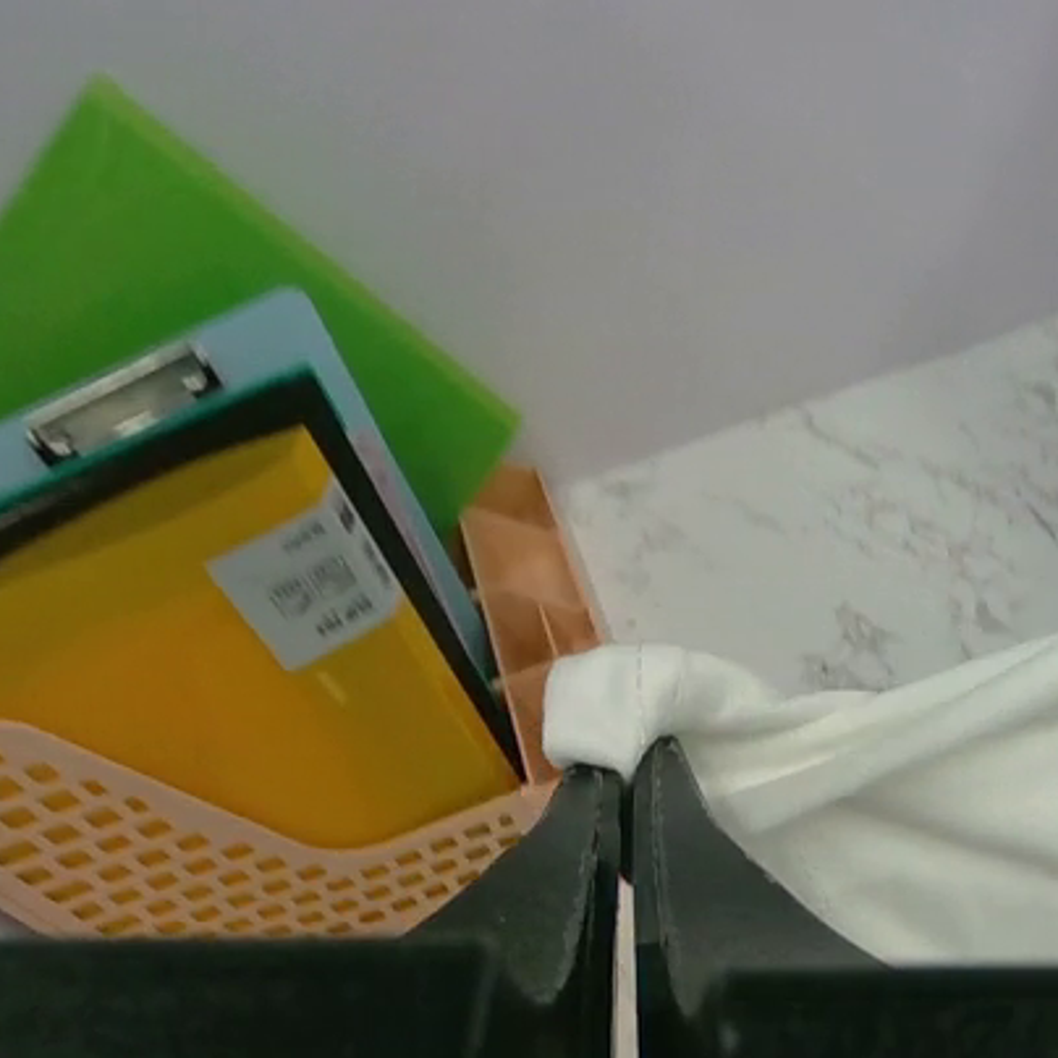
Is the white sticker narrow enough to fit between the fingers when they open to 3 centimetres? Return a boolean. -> false
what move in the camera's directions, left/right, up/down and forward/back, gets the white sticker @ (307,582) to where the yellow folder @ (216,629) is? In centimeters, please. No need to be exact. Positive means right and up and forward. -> (-4, -2, 0)
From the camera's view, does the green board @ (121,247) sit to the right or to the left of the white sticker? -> left
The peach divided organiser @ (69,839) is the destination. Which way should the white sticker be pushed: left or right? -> left
